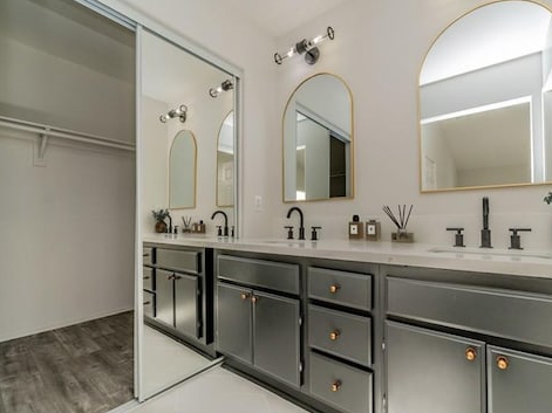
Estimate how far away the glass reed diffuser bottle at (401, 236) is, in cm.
168.5
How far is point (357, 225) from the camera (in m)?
1.892
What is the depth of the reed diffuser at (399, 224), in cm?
174.7
